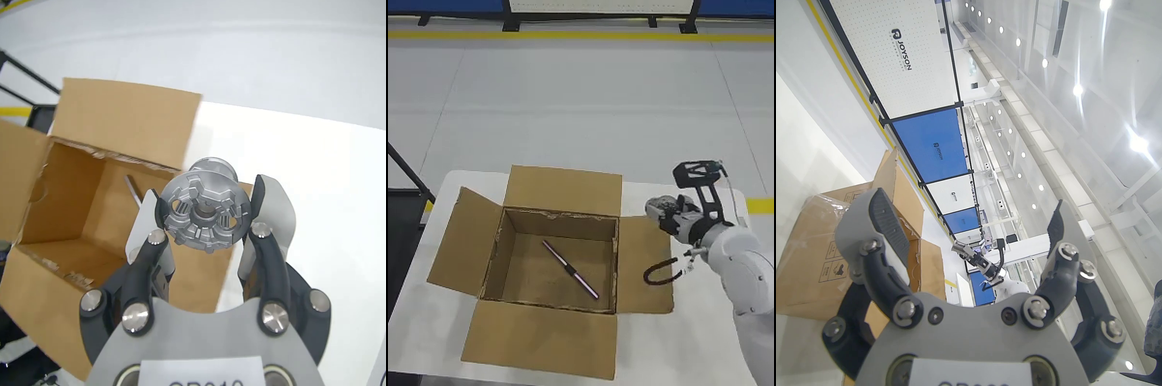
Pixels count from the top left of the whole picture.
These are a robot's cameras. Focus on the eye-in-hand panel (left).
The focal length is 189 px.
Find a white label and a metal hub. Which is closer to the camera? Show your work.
White label: pixel (205, 372), depth: about 4.7 cm
Metal hub: pixel (206, 213), depth: about 11.9 cm
Depths: 4.7 < 11.9
Closer: white label
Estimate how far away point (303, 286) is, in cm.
7.6
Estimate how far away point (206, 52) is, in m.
1.230
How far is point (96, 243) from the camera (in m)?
0.466
